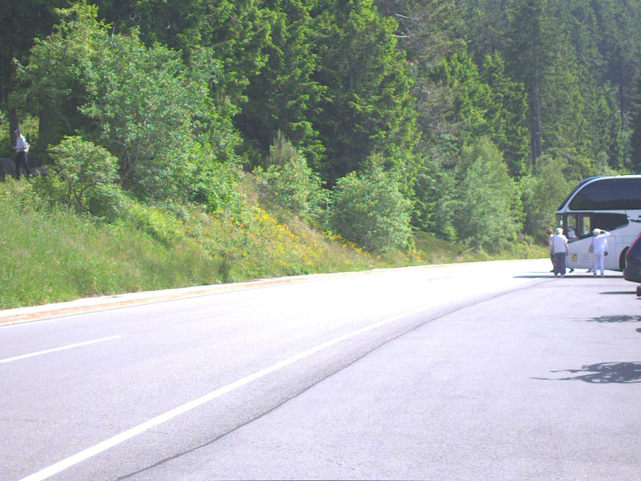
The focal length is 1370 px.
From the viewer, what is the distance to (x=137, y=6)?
55268 millimetres

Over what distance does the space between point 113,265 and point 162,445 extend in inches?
1064

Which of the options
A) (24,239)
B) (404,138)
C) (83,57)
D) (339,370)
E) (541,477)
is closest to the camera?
(541,477)

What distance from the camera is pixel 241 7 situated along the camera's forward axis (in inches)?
2194

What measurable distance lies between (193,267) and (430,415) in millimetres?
30754

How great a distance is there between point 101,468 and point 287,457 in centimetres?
116

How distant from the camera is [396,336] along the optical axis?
60.4ft

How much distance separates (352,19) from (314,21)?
13.5 feet

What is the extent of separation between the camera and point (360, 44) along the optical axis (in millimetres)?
74863

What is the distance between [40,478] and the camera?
26.8 feet

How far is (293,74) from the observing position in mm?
71761

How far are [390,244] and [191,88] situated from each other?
78.1 feet

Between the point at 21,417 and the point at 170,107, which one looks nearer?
the point at 21,417

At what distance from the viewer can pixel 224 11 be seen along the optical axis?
56219 millimetres

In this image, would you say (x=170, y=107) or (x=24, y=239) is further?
(x=170, y=107)

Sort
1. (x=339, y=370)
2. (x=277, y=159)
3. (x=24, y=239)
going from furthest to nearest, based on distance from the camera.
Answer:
1. (x=277, y=159)
2. (x=24, y=239)
3. (x=339, y=370)

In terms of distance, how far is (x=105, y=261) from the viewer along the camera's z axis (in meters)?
35.6

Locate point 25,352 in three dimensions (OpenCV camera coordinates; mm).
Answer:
(-3690, 1392, 17157)

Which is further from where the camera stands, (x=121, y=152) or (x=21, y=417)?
(x=121, y=152)

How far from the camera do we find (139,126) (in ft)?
146

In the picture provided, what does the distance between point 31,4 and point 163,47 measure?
25.1ft

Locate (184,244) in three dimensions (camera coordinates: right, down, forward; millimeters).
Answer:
(-4275, 116, 43003)

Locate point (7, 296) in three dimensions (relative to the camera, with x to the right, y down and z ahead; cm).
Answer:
(-678, 121, 2969)
